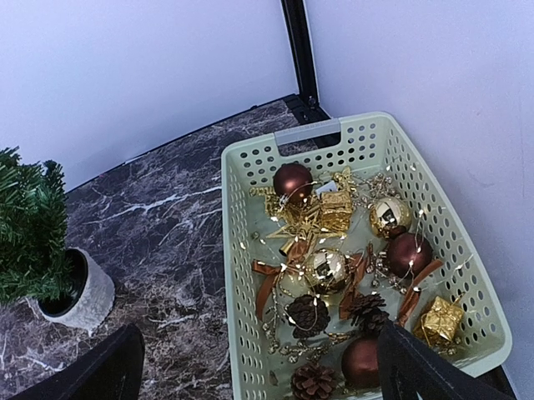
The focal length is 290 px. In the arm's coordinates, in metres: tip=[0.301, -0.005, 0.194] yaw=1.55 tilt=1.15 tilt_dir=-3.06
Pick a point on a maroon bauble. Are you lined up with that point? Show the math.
Maroon bauble: at (292, 181)
Spot straight below the gripper: (300, 375)
Offset right in the image ≈ 0.006 m (measured parallel to the ground, though from here the point appears left of the landing spot)
Offset up in the image ≈ 0.209 m
Image right, in the arm's axes = (cos(yaw), sin(yaw)) = (cos(1.55), sin(1.55)) = (0.021, 1.000)
Image up, in the arm's axes = (-sin(yaw), cos(yaw)) = (-1.000, 0.021)
Move = offset right × image right + offset up × image up = 0.006 × (0.021, 1.000) + 0.209 × (-1.000, 0.021) = (-0.209, 0.010) m
Target = tip + move = (0.301, -0.005) + (-0.209, 0.010) = (0.092, 0.005) m
Distance to move = √((-0.209)² + 0.010²) = 0.209 m
Lined up (within 0.02 m)? 0.209 ≥ 0.02, so no
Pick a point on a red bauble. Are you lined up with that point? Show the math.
Red bauble: at (360, 356)
Spot straight below the gripper: (300, 375)
Offset right in the image ≈ 0.052 m
Offset up in the image ≈ 0.011 m
Image right, in the arm's axes = (cos(yaw), sin(yaw)) = (cos(1.55), sin(1.55)) = (0.021, 1.000)
Image up, in the arm's axes = (-sin(yaw), cos(yaw)) = (-1.000, 0.021)
Move = offset right × image right + offset up × image up = 0.052 × (0.021, 1.000) + 0.011 × (-1.000, 0.021) = (-0.010, 0.052) m
Target = tip + move = (0.301, -0.005) + (-0.010, 0.052) = (0.291, 0.047) m
Distance to move = √((-0.010)² + 0.052²) = 0.053 m
Lined up (within 0.02 m)? 0.053 ≥ 0.02, so no
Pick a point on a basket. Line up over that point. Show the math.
Basket: at (373, 143)
Spot straight below the gripper: (300, 375)
Offset right in the image ≈ 0.112 m
Offset up in the image ≈ 0.244 m
Image right, in the arm's axes = (cos(yaw), sin(yaw)) = (cos(1.55), sin(1.55)) = (0.021, 1.000)
Image up, in the arm's axes = (-sin(yaw), cos(yaw)) = (-1.000, 0.021)
Move = offset right × image right + offset up × image up = 0.112 × (0.021, 1.000) + 0.244 × (-1.000, 0.021) = (-0.242, 0.117) m
Target = tip + move = (0.301, -0.005) + (-0.242, 0.117) = (0.059, 0.112) m
Distance to move = √((-0.242)² + 0.117²) = 0.269 m
Lined up before moving (within 0.02 m)? 0.269 ≥ 0.02, so no
